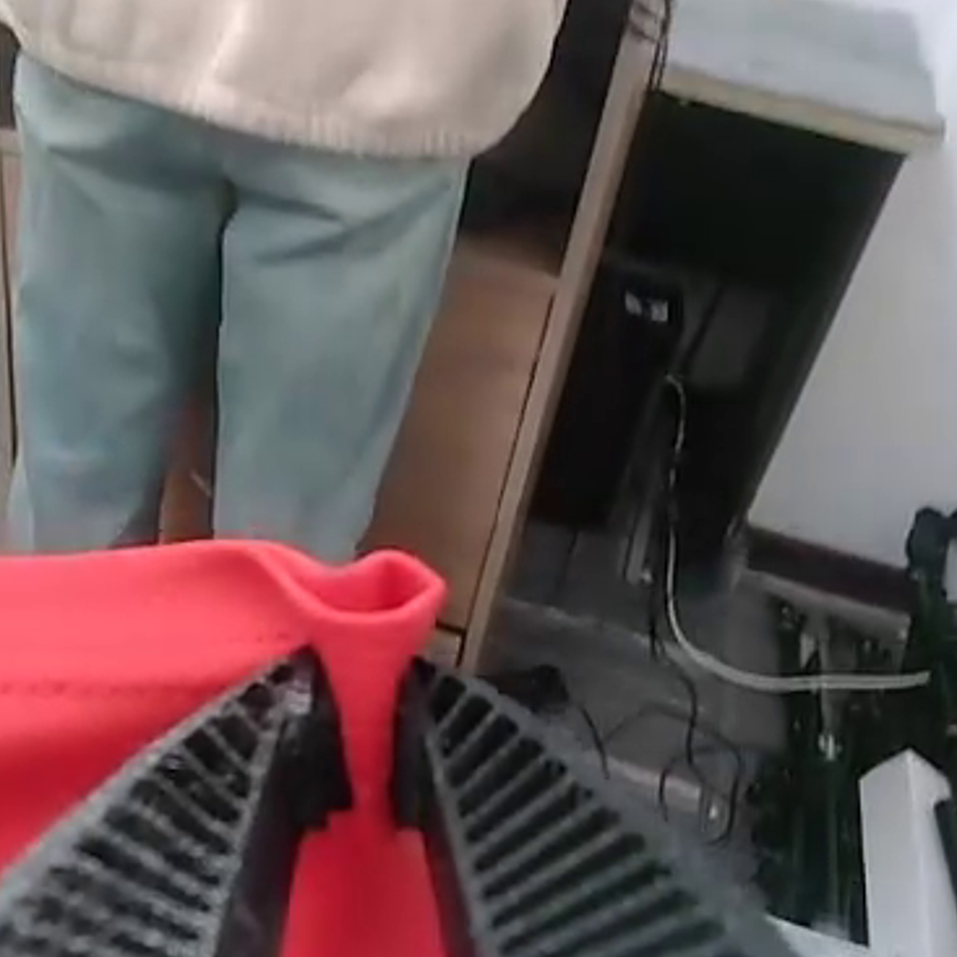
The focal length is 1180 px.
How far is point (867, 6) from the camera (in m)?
1.341
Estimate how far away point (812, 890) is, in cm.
117.5
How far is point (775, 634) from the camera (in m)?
1.626
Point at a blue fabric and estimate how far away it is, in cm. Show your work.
Location: (181, 241)
Opposite edges: (16, 300), (408, 396)
Size in pixels = √((408 − 16)² + (396 − 300)²) = 404 px
Real size ≈ 30.2 cm
Distance = focal length × real size / size in pixels = 1180 × 30.2 / 404 = 88.2 cm
